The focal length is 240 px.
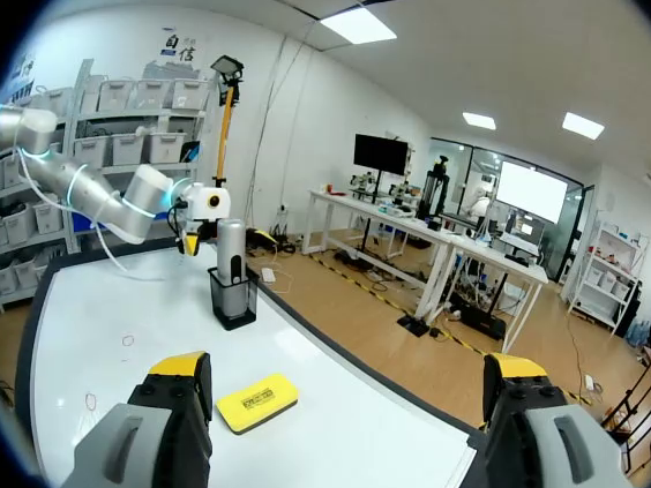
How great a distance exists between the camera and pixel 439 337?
5.477 ft

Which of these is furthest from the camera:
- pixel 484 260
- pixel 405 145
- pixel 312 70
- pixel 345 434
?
pixel 312 70

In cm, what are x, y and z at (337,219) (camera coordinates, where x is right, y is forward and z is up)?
(19.4, 394.1, 39.4)

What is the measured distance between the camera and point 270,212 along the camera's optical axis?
2.998 m

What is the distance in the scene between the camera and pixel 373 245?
3.497 meters

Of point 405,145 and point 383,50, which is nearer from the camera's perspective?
point 405,145

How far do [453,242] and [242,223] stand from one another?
1.565 meters

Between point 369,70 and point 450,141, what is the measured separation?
3.252m

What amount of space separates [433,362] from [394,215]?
1.229 metres

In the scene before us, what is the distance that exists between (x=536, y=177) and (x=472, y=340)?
4.803 feet

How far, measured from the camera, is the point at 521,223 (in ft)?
5.075

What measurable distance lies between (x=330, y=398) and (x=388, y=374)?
1197mm

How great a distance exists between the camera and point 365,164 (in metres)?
2.569

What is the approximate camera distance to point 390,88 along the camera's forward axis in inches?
139.48

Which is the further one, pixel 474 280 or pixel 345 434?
pixel 474 280

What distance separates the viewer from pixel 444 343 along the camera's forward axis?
5.237 feet

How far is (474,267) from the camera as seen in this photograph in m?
2.660

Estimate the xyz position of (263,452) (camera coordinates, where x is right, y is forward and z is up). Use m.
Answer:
(-0.082, 0.204, -0.247)

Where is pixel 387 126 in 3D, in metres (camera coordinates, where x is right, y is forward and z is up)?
(1.093, 4.015, 2.184)

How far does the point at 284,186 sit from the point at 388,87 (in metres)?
2.601

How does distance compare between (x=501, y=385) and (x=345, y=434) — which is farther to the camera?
(x=345, y=434)

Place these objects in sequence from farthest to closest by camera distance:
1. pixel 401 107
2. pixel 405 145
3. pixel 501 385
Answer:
pixel 401 107, pixel 405 145, pixel 501 385

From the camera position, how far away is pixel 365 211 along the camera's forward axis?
2.073m
